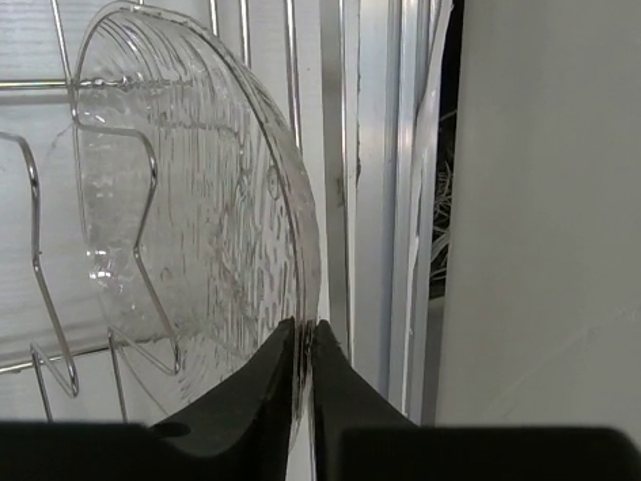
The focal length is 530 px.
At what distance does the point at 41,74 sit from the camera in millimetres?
219

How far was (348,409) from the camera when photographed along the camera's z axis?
0.08m

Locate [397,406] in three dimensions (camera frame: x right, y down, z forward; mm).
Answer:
(56, 122, 382)

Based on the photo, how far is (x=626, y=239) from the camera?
257mm

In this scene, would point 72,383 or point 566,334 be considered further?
point 566,334

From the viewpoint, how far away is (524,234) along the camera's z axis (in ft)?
1.04

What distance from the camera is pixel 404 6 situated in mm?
304

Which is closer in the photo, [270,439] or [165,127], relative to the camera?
[270,439]

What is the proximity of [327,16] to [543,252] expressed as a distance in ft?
0.57

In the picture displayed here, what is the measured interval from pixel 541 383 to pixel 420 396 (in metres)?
0.11

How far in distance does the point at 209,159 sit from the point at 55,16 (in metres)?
0.11

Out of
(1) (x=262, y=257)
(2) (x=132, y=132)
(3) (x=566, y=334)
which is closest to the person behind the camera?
(1) (x=262, y=257)

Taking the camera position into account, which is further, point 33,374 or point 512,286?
point 512,286

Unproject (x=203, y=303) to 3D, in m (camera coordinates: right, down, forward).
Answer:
(-0.039, 0.021, 0.177)

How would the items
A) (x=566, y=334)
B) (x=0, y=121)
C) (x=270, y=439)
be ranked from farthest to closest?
(x=566, y=334)
(x=0, y=121)
(x=270, y=439)

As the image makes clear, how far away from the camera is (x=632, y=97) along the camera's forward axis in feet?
0.82

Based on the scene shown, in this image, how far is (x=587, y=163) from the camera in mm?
274

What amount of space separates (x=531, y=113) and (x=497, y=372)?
16.6 cm

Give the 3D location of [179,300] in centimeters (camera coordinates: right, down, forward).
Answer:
(-4.8, 2.1, 18.3)

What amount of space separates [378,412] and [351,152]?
0.22 m

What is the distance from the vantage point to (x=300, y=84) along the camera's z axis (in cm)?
26.7

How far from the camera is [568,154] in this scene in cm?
28.5

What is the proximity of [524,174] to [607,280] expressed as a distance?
8.0 cm
